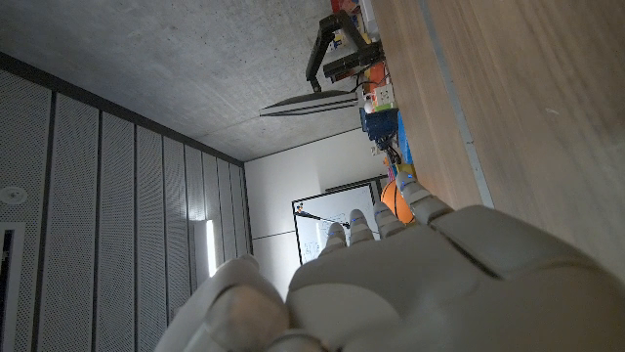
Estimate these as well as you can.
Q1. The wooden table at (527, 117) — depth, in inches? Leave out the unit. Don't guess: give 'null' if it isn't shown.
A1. 5.7

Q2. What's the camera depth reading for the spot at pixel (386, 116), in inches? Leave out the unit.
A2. 27.2

